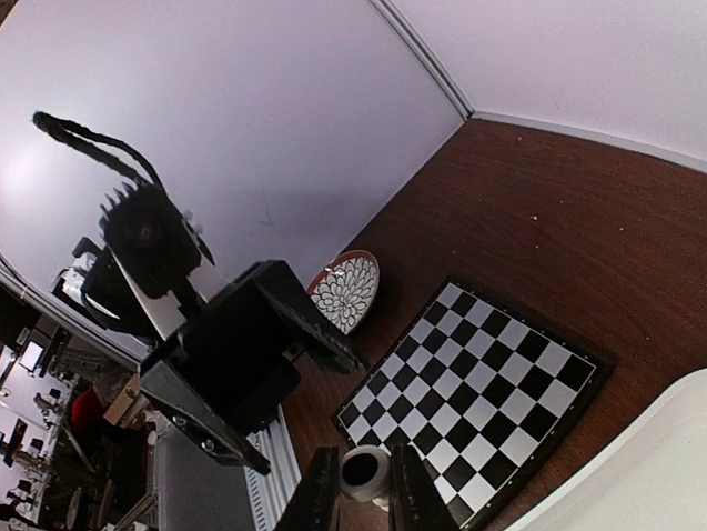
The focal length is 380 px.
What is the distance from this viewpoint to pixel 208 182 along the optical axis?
737mm

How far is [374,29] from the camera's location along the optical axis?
28.13 inches

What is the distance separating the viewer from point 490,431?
1.181 ft

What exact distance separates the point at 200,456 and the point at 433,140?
0.923 metres

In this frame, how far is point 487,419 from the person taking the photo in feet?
1.214

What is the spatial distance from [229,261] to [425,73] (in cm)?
62.9

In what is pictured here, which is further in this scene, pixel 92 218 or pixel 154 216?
pixel 92 218

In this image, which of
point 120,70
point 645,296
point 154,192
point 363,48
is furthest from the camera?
point 363,48

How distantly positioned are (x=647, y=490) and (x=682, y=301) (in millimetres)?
196

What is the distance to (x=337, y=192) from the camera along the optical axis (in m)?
0.840

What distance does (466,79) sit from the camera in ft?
2.415

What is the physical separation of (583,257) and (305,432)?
0.489m

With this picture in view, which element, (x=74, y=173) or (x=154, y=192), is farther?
(x=74, y=173)

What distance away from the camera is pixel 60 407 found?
2.782m

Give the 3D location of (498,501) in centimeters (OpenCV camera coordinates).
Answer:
(14.3, 23.4, 30.3)

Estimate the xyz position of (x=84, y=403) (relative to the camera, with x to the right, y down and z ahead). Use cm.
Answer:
(-261.0, 134.2, 284.5)

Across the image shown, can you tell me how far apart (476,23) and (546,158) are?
269 mm

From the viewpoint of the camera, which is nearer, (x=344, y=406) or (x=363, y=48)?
(x=344, y=406)

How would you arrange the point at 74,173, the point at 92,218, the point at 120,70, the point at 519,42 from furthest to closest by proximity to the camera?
the point at 92,218, the point at 74,173, the point at 120,70, the point at 519,42

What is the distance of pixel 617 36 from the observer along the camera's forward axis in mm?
330

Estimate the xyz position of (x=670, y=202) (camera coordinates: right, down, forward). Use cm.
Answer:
(39.9, -7.8, 35.1)

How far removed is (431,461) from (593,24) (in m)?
0.581

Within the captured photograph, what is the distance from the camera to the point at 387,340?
0.574 m
